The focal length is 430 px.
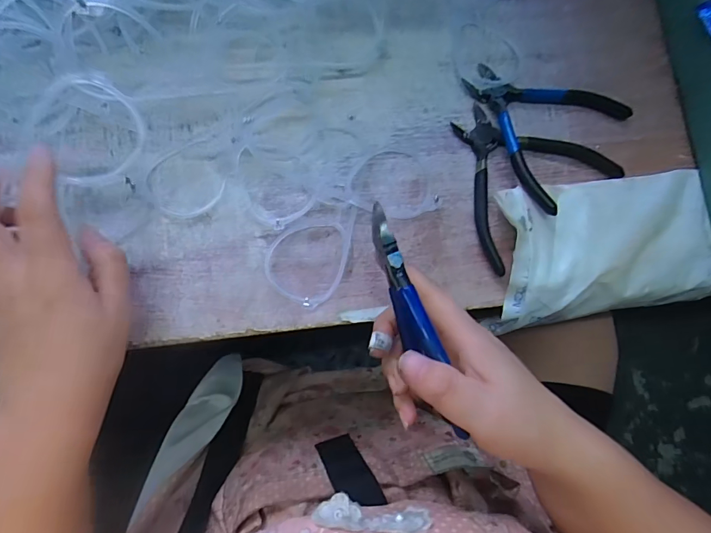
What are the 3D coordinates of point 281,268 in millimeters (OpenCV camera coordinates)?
(-51, 2, 301)

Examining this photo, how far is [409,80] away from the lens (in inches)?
12.81

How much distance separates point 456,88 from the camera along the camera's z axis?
0.325 metres

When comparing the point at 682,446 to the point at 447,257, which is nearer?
the point at 447,257

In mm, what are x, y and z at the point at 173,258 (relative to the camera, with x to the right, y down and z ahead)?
(-125, -6, 299)

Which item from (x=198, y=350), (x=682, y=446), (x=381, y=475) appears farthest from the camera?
(x=682, y=446)

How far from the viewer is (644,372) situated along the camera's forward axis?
3.386 feet

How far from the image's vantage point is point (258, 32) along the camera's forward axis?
1.019ft

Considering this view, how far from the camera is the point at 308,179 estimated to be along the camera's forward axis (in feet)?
1.017

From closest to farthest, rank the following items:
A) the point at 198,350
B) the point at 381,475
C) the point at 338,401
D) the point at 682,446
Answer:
the point at 381,475, the point at 338,401, the point at 198,350, the point at 682,446

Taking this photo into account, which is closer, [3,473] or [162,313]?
[3,473]

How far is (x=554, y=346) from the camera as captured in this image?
57.0 centimetres

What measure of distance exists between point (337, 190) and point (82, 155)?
0.181 m

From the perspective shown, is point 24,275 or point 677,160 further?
point 677,160

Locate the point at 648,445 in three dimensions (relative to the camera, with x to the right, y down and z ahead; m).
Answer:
(0.719, 0.440, 1.022)

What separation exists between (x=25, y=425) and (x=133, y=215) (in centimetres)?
14.1

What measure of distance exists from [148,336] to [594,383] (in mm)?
504

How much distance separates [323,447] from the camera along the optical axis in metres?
0.373

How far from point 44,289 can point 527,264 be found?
0.283m

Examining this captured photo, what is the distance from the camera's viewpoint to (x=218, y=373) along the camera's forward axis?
48.0 cm

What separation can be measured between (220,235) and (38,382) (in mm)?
131

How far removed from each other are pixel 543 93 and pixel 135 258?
322 mm

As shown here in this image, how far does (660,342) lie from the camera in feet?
3.324
